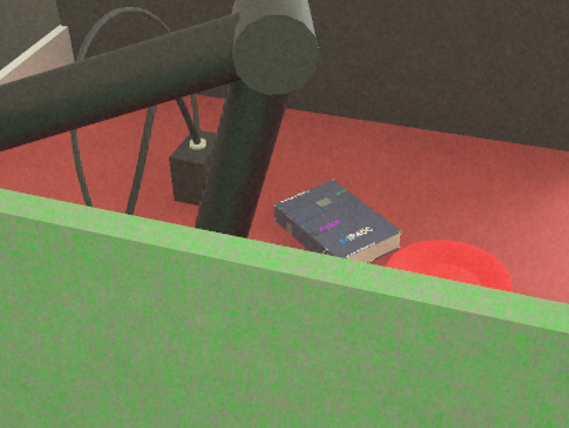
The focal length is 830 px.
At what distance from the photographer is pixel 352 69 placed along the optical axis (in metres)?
1.528

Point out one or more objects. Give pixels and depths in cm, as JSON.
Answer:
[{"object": "book", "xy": [337, 223], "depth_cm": 127.0}]

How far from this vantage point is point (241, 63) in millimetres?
720

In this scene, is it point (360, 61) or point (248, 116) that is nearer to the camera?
point (248, 116)

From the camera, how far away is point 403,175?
1428 millimetres

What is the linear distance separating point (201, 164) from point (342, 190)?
0.756 feet

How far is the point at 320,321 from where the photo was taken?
1.386ft

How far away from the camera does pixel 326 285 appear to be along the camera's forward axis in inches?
16.02

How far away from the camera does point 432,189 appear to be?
4.573ft

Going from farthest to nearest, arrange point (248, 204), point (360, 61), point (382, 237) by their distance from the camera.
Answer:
point (360, 61) → point (382, 237) → point (248, 204)

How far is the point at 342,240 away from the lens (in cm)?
123.7

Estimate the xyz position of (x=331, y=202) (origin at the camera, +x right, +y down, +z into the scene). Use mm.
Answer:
(75, -17, 1313)

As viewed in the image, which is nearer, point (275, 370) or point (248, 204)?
point (275, 370)

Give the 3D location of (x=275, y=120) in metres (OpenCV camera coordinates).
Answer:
(-0.008, -0.087, 0.778)

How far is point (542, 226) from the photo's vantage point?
130.7cm

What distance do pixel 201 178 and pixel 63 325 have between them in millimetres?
840

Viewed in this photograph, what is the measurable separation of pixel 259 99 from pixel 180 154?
59.3 cm

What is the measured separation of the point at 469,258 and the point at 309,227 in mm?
241
